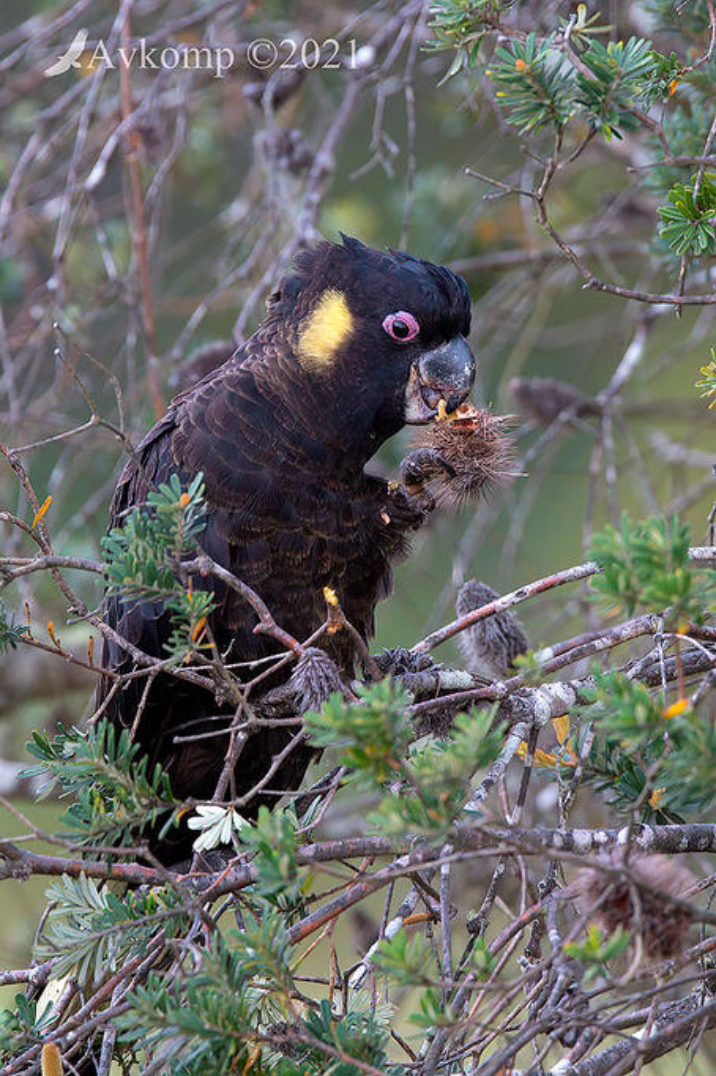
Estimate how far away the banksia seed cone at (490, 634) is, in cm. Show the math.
Edge pixels: (465, 582), (507, 677)
Actual size ≈ 5.1 cm
Size in pixels = √((507 − 465)² + (677 − 582)²) = 104 px
Focal length ≈ 18230 px
Distance from the camera = focal length × actual size ÷ size in pixels = 18230 × 5.1 ÷ 104 = 894.0 cm
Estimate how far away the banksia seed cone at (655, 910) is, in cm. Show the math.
Edge pixels: (569, 892), (694, 892)
Actual size ≈ 5.9 cm
Size in pixels = 694 − 569 = 125 px
Distance from the camera = focal length × actual size ÷ size in pixels = 18230 × 5.9 ÷ 125 = 860.5 cm
